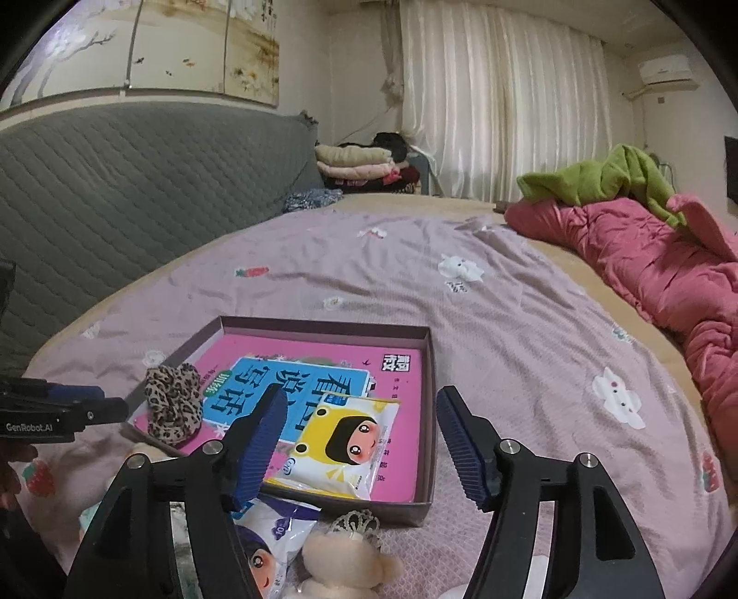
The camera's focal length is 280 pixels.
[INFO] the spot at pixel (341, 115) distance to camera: 227 cm
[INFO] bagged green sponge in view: no
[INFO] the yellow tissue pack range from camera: 20 cm
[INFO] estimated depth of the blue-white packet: 12 cm
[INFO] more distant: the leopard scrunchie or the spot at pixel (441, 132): the spot at pixel (441, 132)
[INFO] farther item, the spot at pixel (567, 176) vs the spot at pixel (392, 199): the spot at pixel (392, 199)
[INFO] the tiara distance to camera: 14 cm
